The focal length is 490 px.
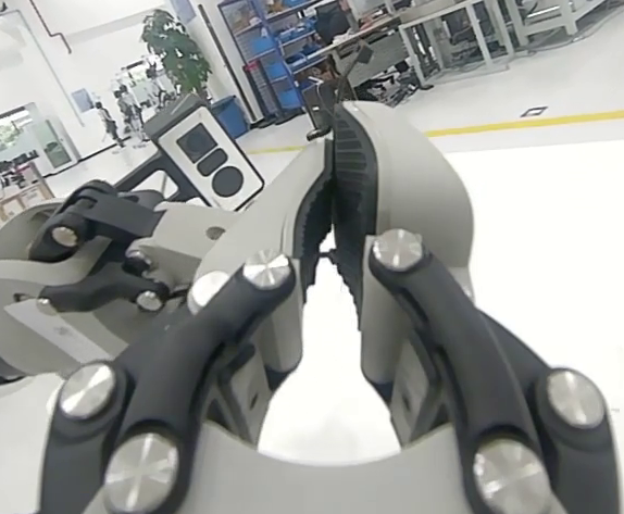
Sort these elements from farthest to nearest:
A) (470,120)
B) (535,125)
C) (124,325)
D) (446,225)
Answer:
(470,120) → (535,125) → (124,325) → (446,225)

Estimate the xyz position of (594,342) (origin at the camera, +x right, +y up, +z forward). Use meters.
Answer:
(0.185, -0.051, 0.332)

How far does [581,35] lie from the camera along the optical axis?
3.312 m

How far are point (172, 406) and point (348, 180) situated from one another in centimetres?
5.9

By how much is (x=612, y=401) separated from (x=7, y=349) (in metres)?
0.303

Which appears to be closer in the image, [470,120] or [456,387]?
[456,387]

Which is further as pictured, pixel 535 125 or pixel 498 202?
pixel 535 125

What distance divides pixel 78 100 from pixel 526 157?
7289 mm

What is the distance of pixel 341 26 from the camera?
414.9 cm

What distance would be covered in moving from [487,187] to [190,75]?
16.982ft

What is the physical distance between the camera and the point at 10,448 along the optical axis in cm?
203.4

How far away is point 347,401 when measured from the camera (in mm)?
392

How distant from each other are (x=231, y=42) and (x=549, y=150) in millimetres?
4465

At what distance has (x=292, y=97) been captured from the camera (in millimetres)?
4642

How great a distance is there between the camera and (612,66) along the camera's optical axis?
8.456 feet

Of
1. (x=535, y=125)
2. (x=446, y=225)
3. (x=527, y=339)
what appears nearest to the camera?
(x=446, y=225)

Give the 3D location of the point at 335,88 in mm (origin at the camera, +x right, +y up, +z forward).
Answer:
(211, 1506, 4053)

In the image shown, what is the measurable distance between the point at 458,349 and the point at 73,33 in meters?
7.868

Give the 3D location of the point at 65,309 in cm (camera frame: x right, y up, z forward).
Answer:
(-8.0, -1.4, 17.2)

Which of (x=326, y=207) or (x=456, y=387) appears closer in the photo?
(x=456, y=387)

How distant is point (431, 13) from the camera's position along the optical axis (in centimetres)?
365.4

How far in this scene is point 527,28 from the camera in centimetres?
343.6

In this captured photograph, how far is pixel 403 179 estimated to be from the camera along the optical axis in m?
0.099
